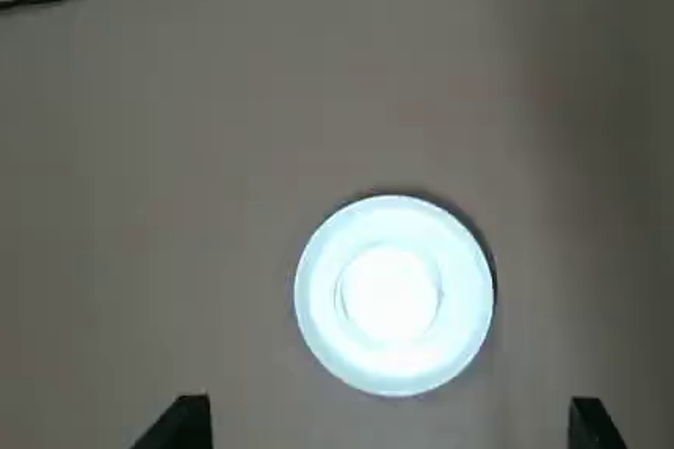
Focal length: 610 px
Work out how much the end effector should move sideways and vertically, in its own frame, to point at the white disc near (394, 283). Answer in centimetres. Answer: 2.9 to the left, 7.3 down
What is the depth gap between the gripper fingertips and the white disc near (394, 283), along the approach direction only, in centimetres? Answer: 41.7
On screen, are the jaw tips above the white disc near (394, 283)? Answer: no
